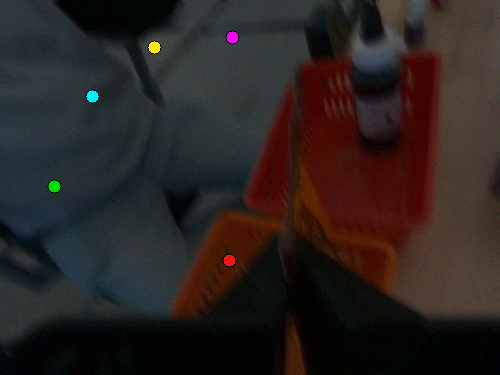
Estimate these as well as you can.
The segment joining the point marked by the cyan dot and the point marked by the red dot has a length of 48.9 centimetres.
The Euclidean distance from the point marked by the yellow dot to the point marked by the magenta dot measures 70.2 centimetres.
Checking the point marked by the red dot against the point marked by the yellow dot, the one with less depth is the point marked by the red dot.
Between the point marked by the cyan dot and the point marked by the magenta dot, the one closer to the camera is the point marked by the cyan dot.
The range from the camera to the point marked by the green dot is 56.9 centimetres.
